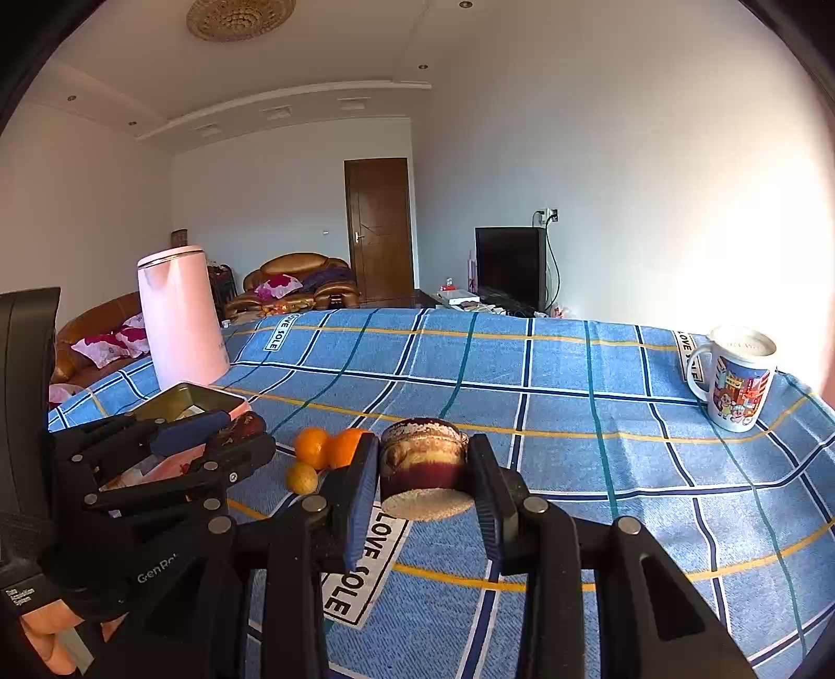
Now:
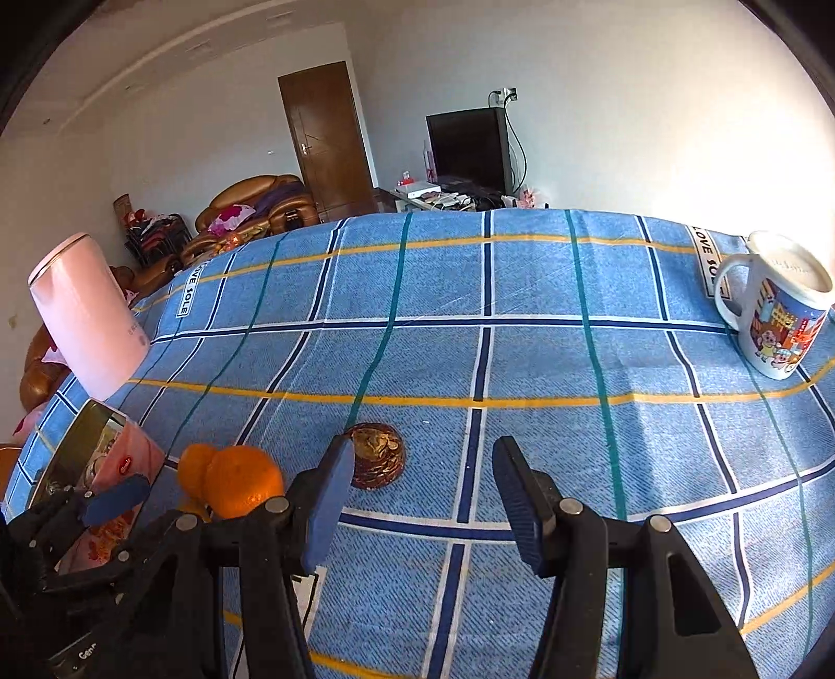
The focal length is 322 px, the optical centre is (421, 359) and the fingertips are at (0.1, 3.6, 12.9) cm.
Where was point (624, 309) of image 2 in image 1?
[619, 388]
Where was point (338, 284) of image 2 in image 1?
[420, 353]
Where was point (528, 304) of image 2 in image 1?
[553, 382]
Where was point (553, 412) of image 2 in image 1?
[566, 439]
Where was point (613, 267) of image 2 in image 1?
[614, 360]
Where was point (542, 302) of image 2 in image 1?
[562, 381]
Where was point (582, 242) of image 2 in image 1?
[593, 343]
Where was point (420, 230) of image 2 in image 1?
[483, 325]
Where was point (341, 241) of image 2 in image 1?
[423, 324]
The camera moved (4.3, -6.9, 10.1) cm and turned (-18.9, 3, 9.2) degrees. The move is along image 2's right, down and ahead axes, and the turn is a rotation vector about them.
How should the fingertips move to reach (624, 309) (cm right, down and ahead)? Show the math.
Match in image 1: (619, 388)
Lens distortion: too large to triangulate
Depth ~ 22.0 cm
Right of the camera ~ 16.4 cm
Down from the camera ~ -4.1 cm
Offset = (right, down, depth) - fingertips = (16.4, -4.1, 22.0) - (0.1, 3.6, 12.9) = (16.3, -7.7, 9.1) cm
Between the fingers? no
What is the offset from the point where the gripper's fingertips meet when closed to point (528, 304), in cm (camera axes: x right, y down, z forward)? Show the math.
Match in image 1: (553, 382)
Lens distortion: small
Without the rotation = (553, 382) rotated by (18.9, -3, -9.2) degrees = (532, 254)
Disparity in y = 254 - 304 = -50 px
Pixels from centre = 254 - 359 = -105 px
Depth = (focal length * move down - pixels from centre * move ahead) / disparity = (322 * (-6.9) - (-105) * 10.1) / (-50) = (-2221.8 - (-1060.5)) / (-50) = -1161.3 / (-50) = 23.2 cm
Right of the camera ~ 8.2 cm
Down from the camera ~ -4.2 cm
Offset = (right, down, depth) - fingertips = (8.2, -4.2, 23.2) - (0.1, 3.6, 12.9) = (8.1, -7.8, 10.3) cm
Between the fingers? no
